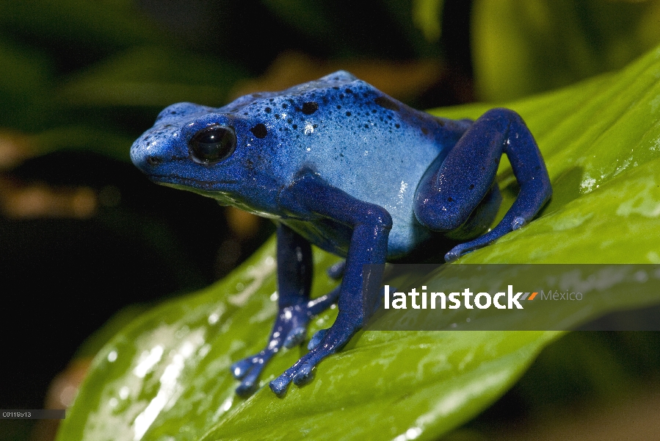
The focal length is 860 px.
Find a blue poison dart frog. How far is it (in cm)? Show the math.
Position in the image: (345, 188)
Endpoints: (151, 179), (550, 188)
Size in pixels = √((550 − 151)² + (188 − 179)²) = 399 px
True size ≈ 4.4 cm
Distance = focal length × true size ÷ size in pixels = 860 × 4.4 ÷ 399 = 9.5 cm
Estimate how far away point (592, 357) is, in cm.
11.8
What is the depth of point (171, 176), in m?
0.092
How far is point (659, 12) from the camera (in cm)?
11.9
